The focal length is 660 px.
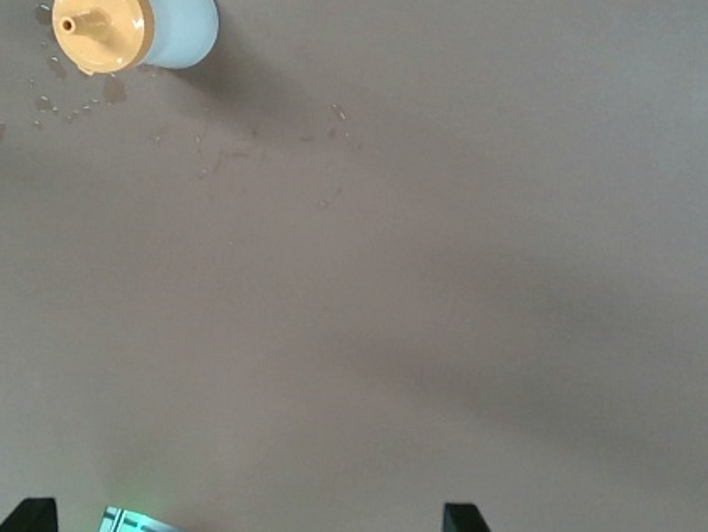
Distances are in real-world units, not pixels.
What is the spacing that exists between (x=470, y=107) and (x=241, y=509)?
1.482 ft

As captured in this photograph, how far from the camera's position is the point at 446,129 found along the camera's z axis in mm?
530

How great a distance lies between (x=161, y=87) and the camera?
1.706 ft

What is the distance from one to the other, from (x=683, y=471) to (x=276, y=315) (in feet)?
1.350

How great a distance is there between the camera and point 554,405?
61.6cm

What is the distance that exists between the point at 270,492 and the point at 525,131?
42.2cm

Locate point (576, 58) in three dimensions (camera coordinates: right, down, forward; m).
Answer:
(0.167, -0.156, 0.511)

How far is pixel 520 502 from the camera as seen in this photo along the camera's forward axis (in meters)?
0.655

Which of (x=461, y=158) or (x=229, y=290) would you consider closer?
(x=461, y=158)

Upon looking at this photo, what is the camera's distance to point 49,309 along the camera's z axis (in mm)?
590

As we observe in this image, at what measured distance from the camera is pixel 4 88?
0.520m

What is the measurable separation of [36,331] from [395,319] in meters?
0.338

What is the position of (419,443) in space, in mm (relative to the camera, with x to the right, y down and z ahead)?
(62, 170, 634)

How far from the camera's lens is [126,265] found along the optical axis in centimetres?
57.3

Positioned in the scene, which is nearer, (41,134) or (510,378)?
(41,134)

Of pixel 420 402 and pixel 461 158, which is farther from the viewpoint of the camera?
pixel 420 402

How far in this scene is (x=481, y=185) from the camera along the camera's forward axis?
1.791ft

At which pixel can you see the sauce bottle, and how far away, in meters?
[134,21], 0.352 meters
